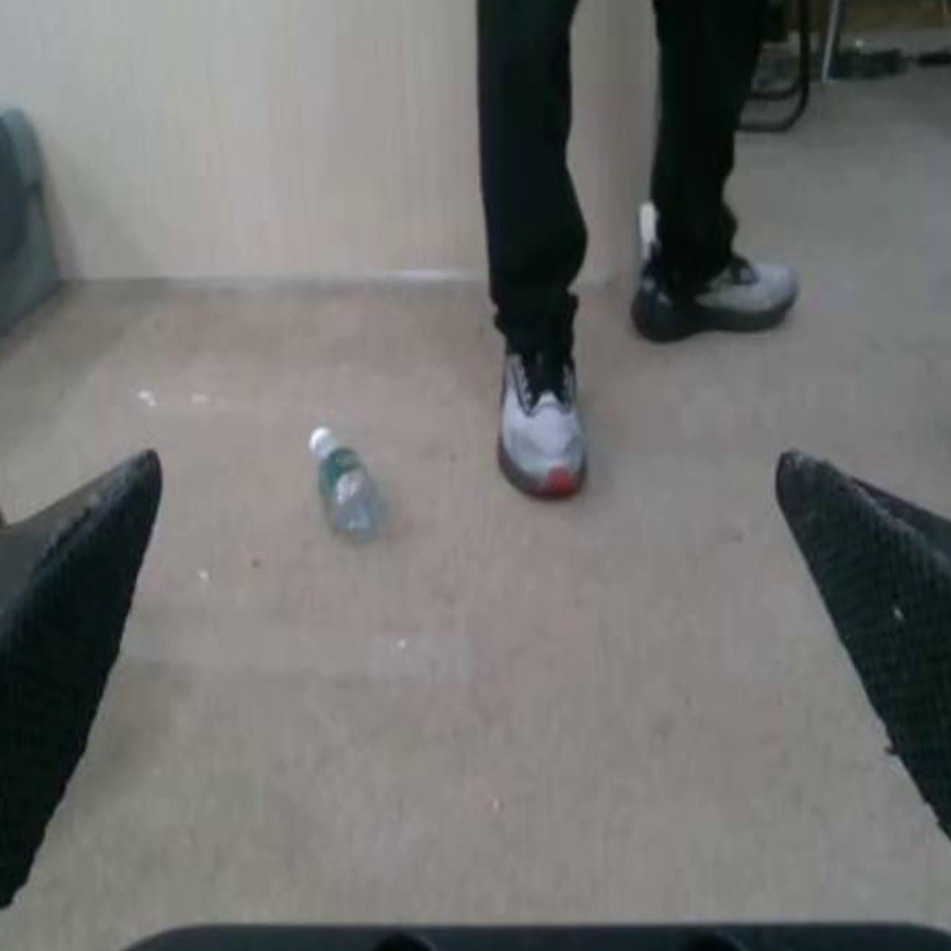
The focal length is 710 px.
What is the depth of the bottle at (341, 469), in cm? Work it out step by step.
Actual size ~ 15.0 cm
Edge pixels: (328, 430), (365, 541)
Size in the image = sqrt((365 - 328)**2 + (541 - 430)**2) = 117 px
Depth = focal length * actual size / size in the image = 710 * 15.0 / 117 = 91.0 cm
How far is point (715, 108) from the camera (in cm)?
108.6
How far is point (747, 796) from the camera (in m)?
0.572
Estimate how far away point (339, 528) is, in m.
0.863
